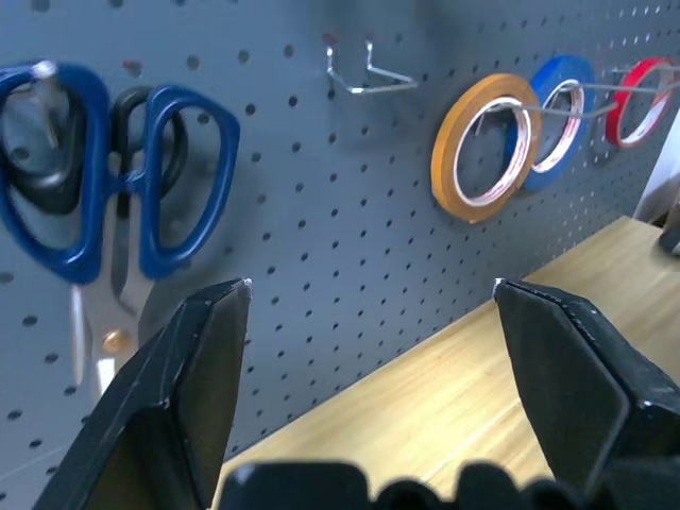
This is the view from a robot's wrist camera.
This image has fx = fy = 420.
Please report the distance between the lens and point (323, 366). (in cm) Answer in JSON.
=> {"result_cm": 32.4}
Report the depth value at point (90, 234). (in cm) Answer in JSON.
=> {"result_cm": 15.5}
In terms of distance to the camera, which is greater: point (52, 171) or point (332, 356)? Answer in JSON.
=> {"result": "point (332, 356)"}
